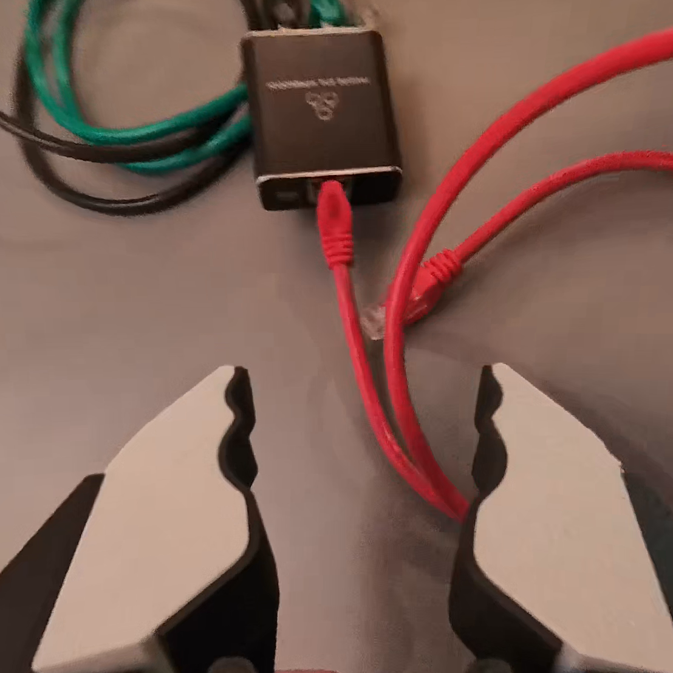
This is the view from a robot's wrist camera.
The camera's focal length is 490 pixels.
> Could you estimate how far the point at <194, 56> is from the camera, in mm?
around 258mm
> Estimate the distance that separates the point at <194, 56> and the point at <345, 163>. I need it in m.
around 0.123m
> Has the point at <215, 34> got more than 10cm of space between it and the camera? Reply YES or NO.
YES
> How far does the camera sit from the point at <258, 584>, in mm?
around 72mm
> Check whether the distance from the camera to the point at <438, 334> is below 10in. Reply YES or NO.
YES
